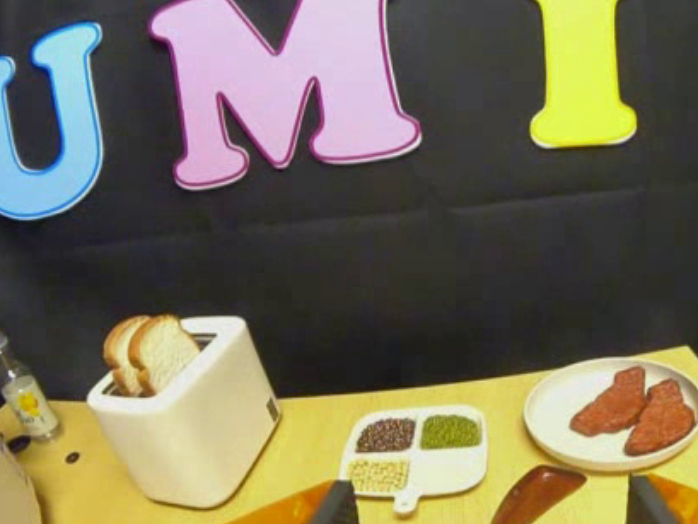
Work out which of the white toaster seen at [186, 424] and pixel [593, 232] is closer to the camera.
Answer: The white toaster seen at [186, 424], it seems.
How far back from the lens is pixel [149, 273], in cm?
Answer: It's about 80.6 centimeters away.
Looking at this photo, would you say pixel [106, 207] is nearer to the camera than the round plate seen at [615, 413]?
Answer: Nope
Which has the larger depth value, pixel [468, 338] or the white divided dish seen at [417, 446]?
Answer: Pixel [468, 338], it's more distant.
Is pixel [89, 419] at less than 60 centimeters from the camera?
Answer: Nope
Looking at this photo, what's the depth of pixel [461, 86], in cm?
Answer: 68.4 centimeters or so.
